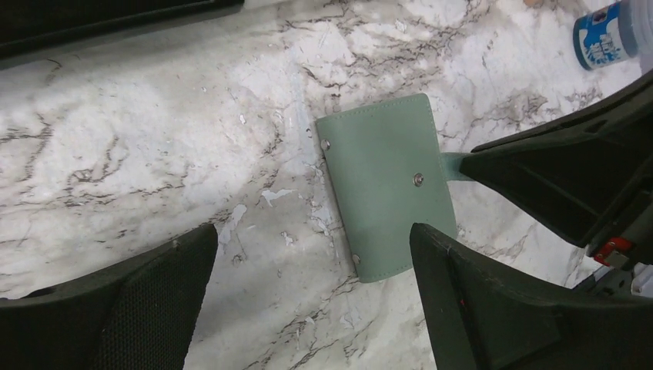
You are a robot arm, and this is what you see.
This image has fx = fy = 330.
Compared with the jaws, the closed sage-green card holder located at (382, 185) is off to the right.
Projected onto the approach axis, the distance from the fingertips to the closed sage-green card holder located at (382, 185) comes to 50 mm.
